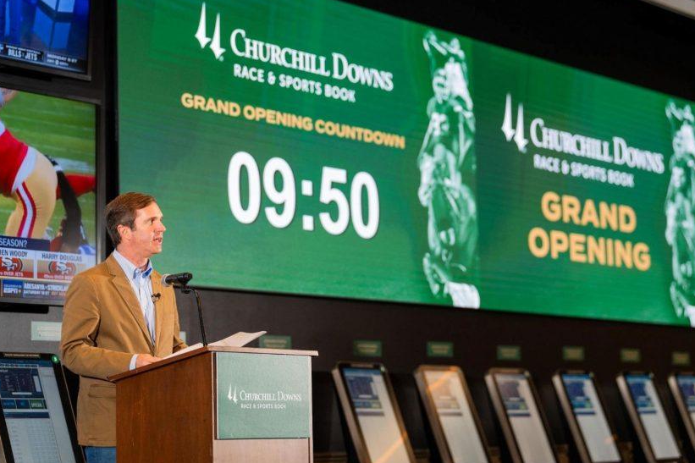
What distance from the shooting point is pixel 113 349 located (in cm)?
375

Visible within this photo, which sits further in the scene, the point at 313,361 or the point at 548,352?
the point at 548,352

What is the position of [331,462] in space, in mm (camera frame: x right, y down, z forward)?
(-86, 1241, 5582)

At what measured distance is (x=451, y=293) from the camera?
6188 millimetres

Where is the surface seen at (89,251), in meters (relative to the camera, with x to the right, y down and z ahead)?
(-1.17, 0.09, 4.70)

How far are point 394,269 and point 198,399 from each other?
10.0ft

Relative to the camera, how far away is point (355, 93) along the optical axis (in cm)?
603

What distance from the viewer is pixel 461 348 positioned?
6.36m

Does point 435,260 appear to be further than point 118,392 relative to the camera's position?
Yes

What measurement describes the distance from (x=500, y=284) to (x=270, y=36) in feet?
6.92

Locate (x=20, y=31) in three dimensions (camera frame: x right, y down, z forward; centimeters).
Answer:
(-148, -90, 471)

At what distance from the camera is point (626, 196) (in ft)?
24.3

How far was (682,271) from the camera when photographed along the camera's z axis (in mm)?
7605

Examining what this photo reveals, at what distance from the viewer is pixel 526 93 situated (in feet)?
22.9

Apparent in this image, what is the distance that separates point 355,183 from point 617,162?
2.45 metres

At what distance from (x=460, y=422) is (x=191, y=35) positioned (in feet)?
8.73

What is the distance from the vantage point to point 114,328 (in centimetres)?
374

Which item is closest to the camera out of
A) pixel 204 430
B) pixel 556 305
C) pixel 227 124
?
pixel 204 430

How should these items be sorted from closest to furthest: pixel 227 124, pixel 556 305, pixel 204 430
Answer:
pixel 204 430
pixel 227 124
pixel 556 305

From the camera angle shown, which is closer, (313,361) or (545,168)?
(313,361)

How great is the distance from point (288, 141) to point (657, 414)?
3356 millimetres

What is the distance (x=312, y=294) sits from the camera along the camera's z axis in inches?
220

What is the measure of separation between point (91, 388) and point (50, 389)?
78cm
